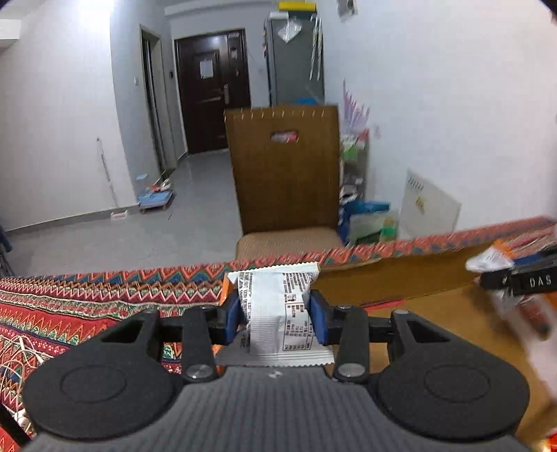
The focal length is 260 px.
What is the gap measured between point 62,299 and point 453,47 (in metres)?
1.346

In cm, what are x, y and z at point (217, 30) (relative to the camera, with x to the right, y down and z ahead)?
(-93.8, -320.5, 314.4)

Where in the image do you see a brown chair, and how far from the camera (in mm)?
(285, 173), 874 mm

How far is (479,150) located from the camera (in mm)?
687

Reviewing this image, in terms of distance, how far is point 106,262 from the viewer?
1.628m

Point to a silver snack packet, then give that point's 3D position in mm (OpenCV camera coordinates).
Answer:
[276, 306], at (0, 37, 127)

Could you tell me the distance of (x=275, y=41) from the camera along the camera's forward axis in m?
2.068

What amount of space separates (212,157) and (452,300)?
13.110 ft

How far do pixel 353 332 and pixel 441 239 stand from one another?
38.6 centimetres

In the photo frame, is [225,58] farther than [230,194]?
Yes

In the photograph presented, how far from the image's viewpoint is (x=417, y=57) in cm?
87.5

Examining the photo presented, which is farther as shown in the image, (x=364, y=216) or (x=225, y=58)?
(x=225, y=58)

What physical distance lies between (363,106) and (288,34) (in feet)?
4.180

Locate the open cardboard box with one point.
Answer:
[434, 319]

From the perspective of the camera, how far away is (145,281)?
13.01 inches

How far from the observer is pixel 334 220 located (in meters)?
0.955

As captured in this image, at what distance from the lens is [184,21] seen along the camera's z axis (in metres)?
2.947

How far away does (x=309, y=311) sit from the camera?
0.126 m

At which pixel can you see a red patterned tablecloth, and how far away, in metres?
(70, 306), 0.281 metres

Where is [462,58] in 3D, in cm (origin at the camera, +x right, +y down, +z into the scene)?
(69.1, -64.5, 61.1)
